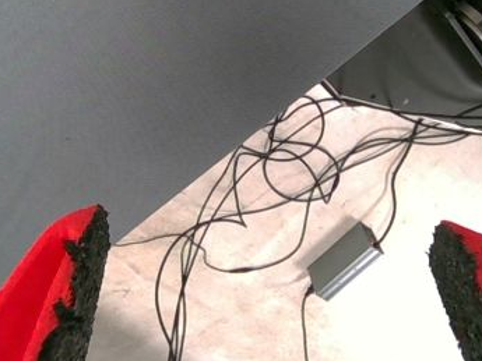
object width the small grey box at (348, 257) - 9 centimeters
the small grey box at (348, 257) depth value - 143 centimeters
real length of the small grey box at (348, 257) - 22 centimeters
